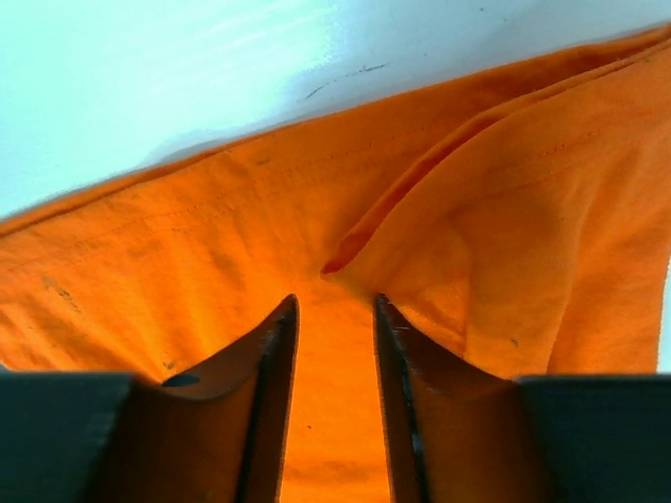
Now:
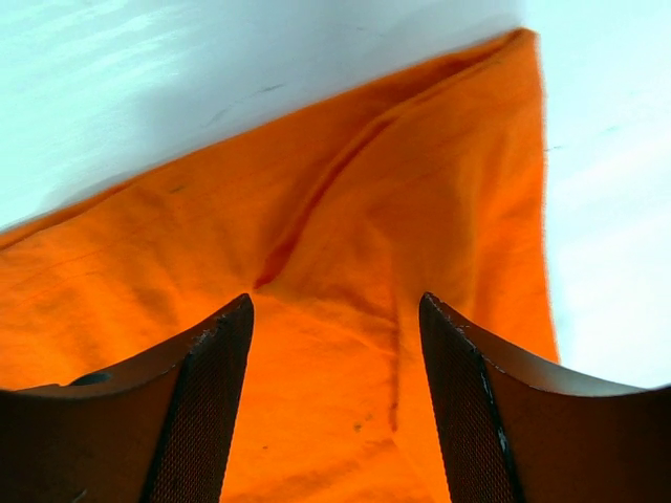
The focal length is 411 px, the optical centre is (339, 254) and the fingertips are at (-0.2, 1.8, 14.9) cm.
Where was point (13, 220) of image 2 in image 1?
[119, 170]
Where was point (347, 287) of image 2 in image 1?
[417, 289]
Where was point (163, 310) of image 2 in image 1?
[234, 276]
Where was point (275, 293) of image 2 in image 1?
[340, 283]
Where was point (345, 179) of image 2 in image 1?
[434, 176]
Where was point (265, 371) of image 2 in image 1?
[321, 354]
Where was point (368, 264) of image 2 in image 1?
[443, 270]
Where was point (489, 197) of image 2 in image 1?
[602, 221]
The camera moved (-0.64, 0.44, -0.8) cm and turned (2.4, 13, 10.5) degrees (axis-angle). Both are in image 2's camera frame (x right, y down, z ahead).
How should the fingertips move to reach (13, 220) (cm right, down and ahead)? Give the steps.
Same point in image 1: (119, 170)
Lens distortion: small
Corrected for the turn = (119, 170) rotated by (-2.4, -13, -10.5) degrees = (-31, 233)
Disparity in x = -31 − 13 = -44 px
Pixels from centre = -31 − 339 = -370 px
Depth = (focal length × move right − pixels from centre × move ahead) ÷ disparity = (411 × (-0.64) − (-370) × (-0.8)) ÷ (-44) = (-263.04 − 296) ÷ (-44) = -559.04 ÷ (-44) = 12.7 cm
Right of the camera = (x − centre x) × depth ÷ focal length = (13 − 339) × 12.7 ÷ 411 = -10.1 cm
Down from the camera = (y − centre y) × depth ÷ focal length = (220 − 254) × 12.7 ÷ 411 = -1.1 cm
Offset = (right, down, depth) − fingertips = (-10.1, -1.1, 12.7) − (-0.2, 1.8, 14.9) = (-9.9, -2.9, -2.2) cm
Between the fingers? no
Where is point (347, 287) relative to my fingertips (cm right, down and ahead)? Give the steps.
Same point in image 1: (417, 289)
Lens distortion: small
Corrected for the turn = (417, 289) rotated by (-2.4, -13, -10.5) degrees = (330, 299)
Disparity in x = 330 − 347 = -17 px
Pixels from centre = 330 − 339 = -9 px
Depth = (focal length × move right − pixels from centre × move ahead) ÷ disparity = (411 × (-0.64) − (-9) × (-0.8)) ÷ (-17) = (-263.04 − 7.2) ÷ (-17) = -270.24 ÷ (-17) = 15.9 cm
Right of the camera = (x − centre x) × depth ÷ focal length = (347 − 339) × 15.9 ÷ 411 = 0.3 cm
Down from the camera = (y − centre y) × depth ÷ focal length = (287 − 254) × 15.9 ÷ 411 = 1.3 cm
Offset = (right, down, depth) − fingertips = (0.3, 1.3, 15.9) − (-0.2, 1.8, 14.9) = (0.5, -0.5, 1.0) cm
Between the fingers? maybe
